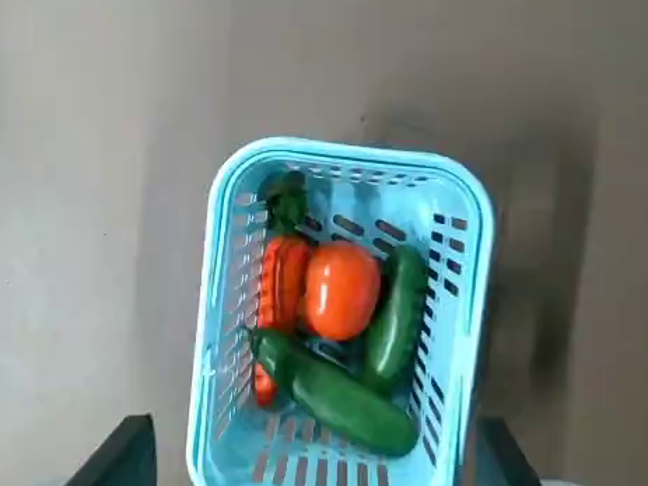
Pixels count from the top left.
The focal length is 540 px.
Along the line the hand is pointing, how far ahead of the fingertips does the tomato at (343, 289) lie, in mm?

~304 mm

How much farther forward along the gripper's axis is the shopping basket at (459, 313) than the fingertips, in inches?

~9.5 in

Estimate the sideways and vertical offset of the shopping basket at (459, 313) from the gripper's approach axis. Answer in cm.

8.9 cm to the right; 3.3 cm down

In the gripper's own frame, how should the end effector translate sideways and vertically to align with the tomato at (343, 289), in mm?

3 mm to the right; 29 mm down

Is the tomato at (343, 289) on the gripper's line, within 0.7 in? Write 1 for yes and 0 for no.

0

